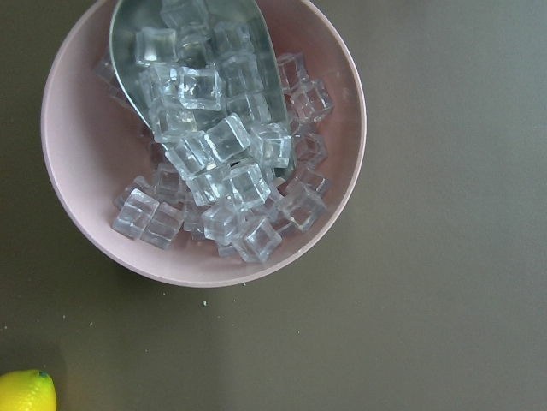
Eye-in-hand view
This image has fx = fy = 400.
camera to the pink ice bowl near (80, 197) distance pls
I need it in meters.
0.256
What's the range from the camera to the spot at pixel (72, 327) in meters?
0.339
how far away is the pink ice bowl near (80, 197) from the spot at pixel (96, 201)
I need it in meters.
0.014
Estimate the distance that separates the spot at pixel (334, 238) and the spot at pixel (72, 327). I need it in meters.
0.238
How far does the spot at pixel (5, 269) sit from the spot at pixel (239, 375) in meters?
0.221
The spot at pixel (2, 373) from the spot at pixel (131, 104), distance in meters?
0.269
Guess how far the spot at pixel (131, 104) is from the lens. I need it in meters.
0.251
What's the camera's distance to the spot at pixel (2, 373) in meters?
0.339
